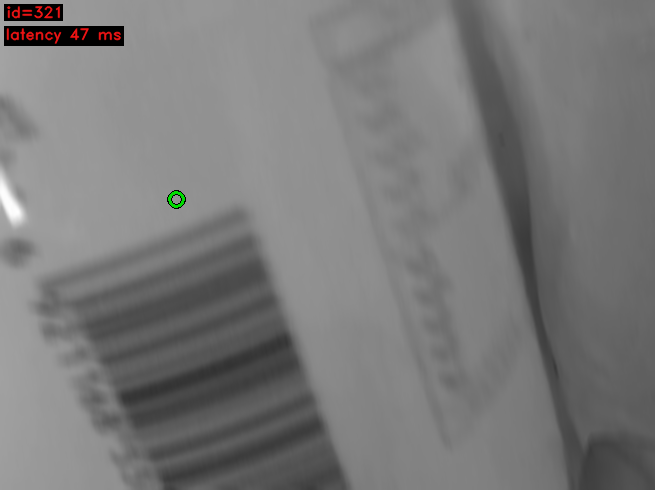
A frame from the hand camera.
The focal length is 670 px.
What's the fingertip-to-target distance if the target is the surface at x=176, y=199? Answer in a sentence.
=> The fingertips are 65 millimeters from the surface at x=176, y=199.
